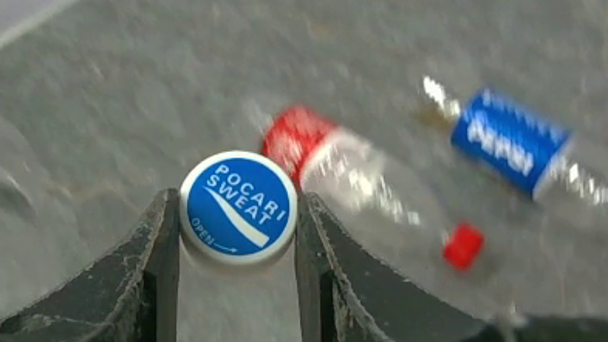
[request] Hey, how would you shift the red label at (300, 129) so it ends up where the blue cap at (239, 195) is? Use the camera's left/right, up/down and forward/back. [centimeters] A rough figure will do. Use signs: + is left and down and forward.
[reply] (5, 2, -36)
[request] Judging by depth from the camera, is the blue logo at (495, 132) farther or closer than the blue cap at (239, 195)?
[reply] farther
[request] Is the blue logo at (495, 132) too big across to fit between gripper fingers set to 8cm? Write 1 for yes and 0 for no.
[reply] 0
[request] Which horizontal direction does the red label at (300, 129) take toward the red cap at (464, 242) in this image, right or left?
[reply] right
